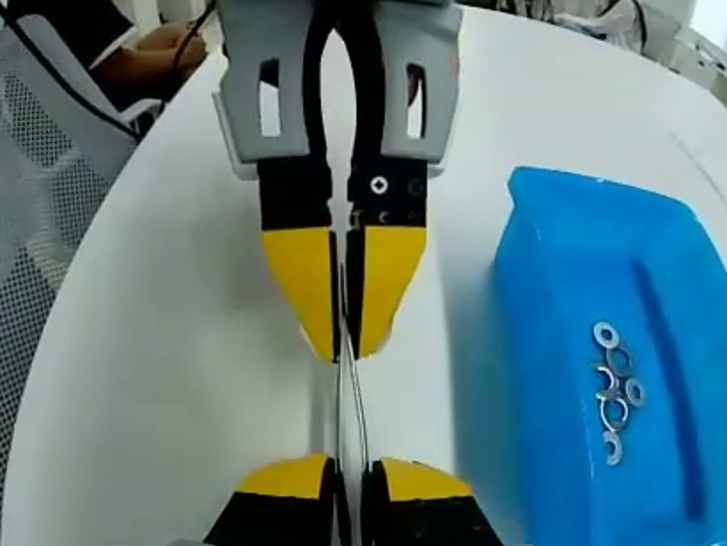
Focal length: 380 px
Need to know the nearer one: pixel (518, 137) or pixel (107, 206). Tell me briefly.
Comparing pixel (518, 137) and pixel (107, 206), the smaller distance from the camera belongs to pixel (107, 206).
Please verify whether the lens is less than 0.3 m from pixel (179, 394).
yep
Please determine whether pixel (667, 319) is closer to the camera than pixel (132, 421).
nope
In this image, is pixel (575, 66) over 0.2 m away from the camera?
yep
Compute the depth of pixel (571, 52) in camera coordinates. I need it in meters. Tell me briefly.
Looking through the camera, pixel (571, 52) is about 0.474 m away.
Can you measure pixel (575, 66) to pixel (667, 319) in meters? Tell me briefly.
Pixel (575, 66) and pixel (667, 319) are 0.440 m apart.
